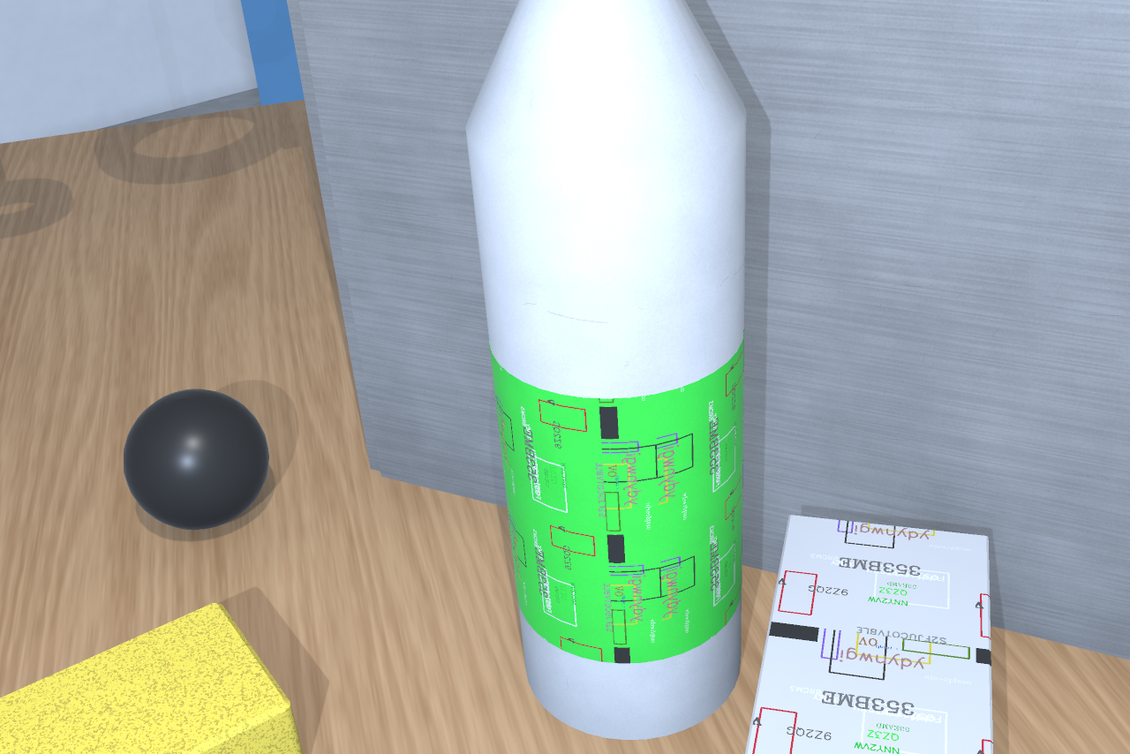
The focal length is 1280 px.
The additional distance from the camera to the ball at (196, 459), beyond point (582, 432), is 16.1cm.
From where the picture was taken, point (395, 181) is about 54.5cm away.
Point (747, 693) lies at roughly 50.5cm from the camera.
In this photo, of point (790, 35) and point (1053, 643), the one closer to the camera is point (790, 35).
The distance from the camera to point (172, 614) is 56.6cm.
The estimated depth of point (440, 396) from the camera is 59.8cm.
